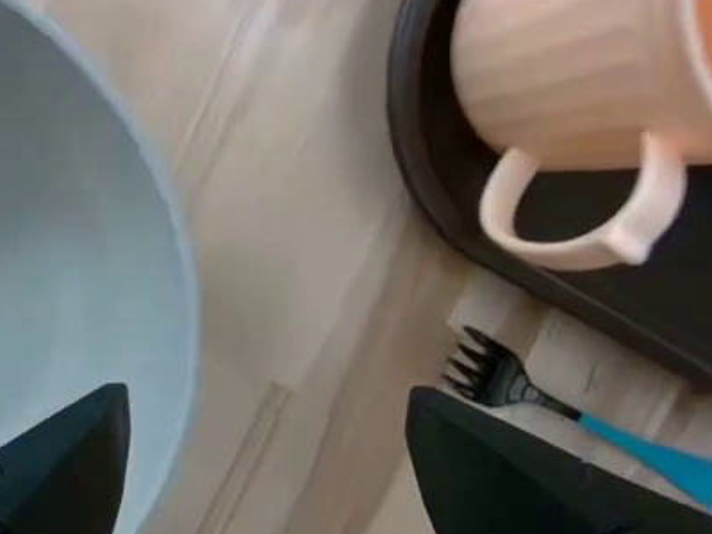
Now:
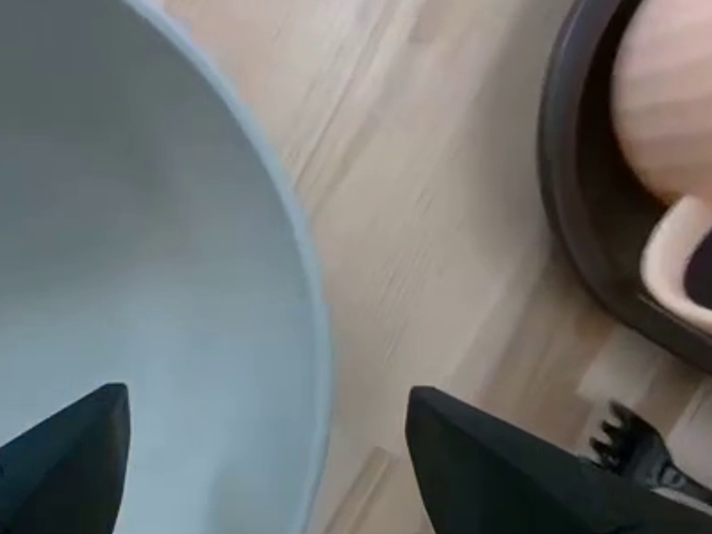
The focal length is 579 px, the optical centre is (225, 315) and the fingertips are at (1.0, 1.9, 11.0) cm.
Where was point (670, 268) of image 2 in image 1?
[502, 212]
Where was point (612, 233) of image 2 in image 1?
[462, 181]
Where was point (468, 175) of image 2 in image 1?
[335, 139]
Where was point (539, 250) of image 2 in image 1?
[400, 203]
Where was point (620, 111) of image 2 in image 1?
[457, 76]
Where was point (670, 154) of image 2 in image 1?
[497, 112]
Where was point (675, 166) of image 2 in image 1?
[502, 123]
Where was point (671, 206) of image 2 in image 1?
[501, 157]
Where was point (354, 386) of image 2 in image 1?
[251, 327]
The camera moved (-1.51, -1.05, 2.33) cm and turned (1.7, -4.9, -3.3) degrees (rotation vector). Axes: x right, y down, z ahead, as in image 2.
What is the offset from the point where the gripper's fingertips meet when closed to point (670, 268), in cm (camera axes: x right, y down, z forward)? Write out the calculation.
Same point in image 1: (502, 212)
Lens distortion: small
Without the rotation = (502, 212) rotated by (-1.7, 4.9, 3.3) degrees = (569, 243)
Shift in x = 569 - 670 = -101 px
Pixels from centre = 569 - 225 = 344 px
Depth = (focal length * move right - pixels from centre * move ahead) / shift = (579 * (-1.51) - 344 * 2.33) / (-101) = (-874.29 - 801.52) / (-101) = -1675.81 / (-101) = 16.6 cm
Right of the camera ≈ 12.9 cm
Down from the camera ≈ -1.4 cm
From the fingertips = (right, down, depth) - fingertips = (12.9, -1.4, 16.6) - (1.0, 1.9, 11.0) = (11.9, -3.3, 5.6) cm
Between the fingers? no
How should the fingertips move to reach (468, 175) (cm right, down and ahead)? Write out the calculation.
Same point in image 1: (335, 139)
Lens distortion: small
Without the rotation = (335, 139) rotated by (-1.7, 4.9, 3.3) degrees = (396, 162)
Shift in x = 396 - 468 = -72 px
Pixels from centre = 396 - 225 = 171 px
Depth = (focal length * move right - pixels from centre * move ahead) / shift = (579 * (-1.51) - 171 * 2.33) / (-72) = (-874.29 - 398.43) / (-72) = -1272.72 / (-72) = 17.7 cm
Right of the camera = (x - centre x) * depth / focal length = (468 - 225) * 17.7 / 579 = 7.4 cm
Down from the camera = (y - centre y) * depth / focal length = (175 - 315) * 17.7 / 579 = -4.3 cm
From the fingertips = (right, down, depth) - fingertips = (7.4, -4.3, 17.7) - (1.0, 1.9, 11.0) = (6.4, -6.2, 6.7) cm
Between the fingers? no
